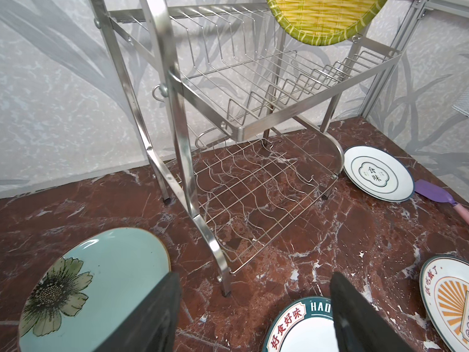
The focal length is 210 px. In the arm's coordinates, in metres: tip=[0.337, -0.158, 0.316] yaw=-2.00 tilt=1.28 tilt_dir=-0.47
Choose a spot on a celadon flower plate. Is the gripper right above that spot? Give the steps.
Celadon flower plate: at (91, 296)
Spot straight below the gripper: below the picture
Gap right in the picture ≈ -0.231 m
Gap up in the picture ≈ 0.078 m
Picture right, in the arm's axes = (cos(yaw), sin(yaw)) = (cos(-2.00), sin(-2.00)) = (-0.416, -0.909)
Picture up, in the arm's axes = (-sin(yaw), cos(yaw)) = (0.909, -0.416)
Move = gap right · picture right + gap up · picture up = -0.231 · (-0.416, -0.909) + 0.078 · (0.909, -0.416) = (0.167, 0.178) m
Goal = tip + move = (0.337, -0.158) + (0.167, 0.178) = (0.504, 0.020) m
Distance to move = √(0.167² + 0.178²) = 0.244 m
Lined up (within 0.02 m)? 0.244 ≥ 0.02, so no
